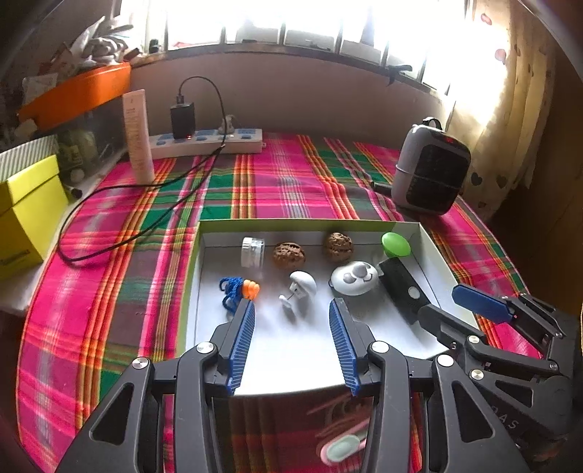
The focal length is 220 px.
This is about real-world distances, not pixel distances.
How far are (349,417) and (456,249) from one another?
27.7 cm

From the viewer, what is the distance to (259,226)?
0.204 m

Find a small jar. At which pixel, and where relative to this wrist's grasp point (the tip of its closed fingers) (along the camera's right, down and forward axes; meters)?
(252, 251), offset (-0.032, -0.031, 0.056)

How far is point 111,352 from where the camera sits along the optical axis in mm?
126

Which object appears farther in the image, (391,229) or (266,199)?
(266,199)

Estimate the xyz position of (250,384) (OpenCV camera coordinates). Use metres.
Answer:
(-0.028, 0.096, 0.135)

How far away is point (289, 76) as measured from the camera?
412mm

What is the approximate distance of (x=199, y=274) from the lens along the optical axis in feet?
0.605

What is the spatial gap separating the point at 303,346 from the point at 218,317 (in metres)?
0.070

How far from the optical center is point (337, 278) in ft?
0.627

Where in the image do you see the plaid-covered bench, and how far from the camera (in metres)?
(277, 186), 0.302 metres

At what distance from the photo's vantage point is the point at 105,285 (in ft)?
0.542

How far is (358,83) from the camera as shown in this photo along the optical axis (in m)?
0.439

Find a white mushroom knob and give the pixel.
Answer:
(301, 287)

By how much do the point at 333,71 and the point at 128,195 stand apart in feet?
1.678

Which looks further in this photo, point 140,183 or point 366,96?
point 366,96

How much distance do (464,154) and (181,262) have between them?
387 millimetres

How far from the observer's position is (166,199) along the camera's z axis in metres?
0.260

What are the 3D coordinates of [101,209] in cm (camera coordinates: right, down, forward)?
(-27.2, -5.4, 23.3)

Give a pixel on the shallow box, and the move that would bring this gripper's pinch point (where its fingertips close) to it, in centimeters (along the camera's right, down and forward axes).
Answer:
(433, 247), offset (15.4, -3.4, 7.8)

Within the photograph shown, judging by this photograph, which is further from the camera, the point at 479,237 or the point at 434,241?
the point at 479,237
